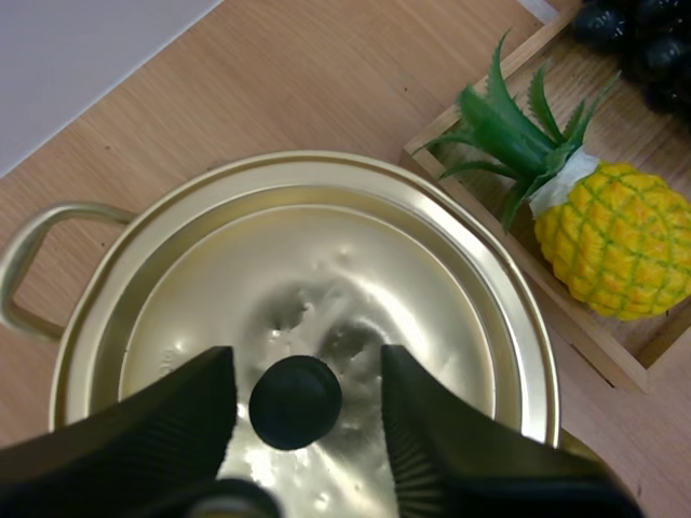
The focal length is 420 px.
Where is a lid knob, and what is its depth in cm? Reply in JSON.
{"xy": [296, 401], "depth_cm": 11.6}
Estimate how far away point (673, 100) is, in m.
0.20
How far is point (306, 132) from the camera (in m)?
0.23
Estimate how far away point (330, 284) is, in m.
0.15
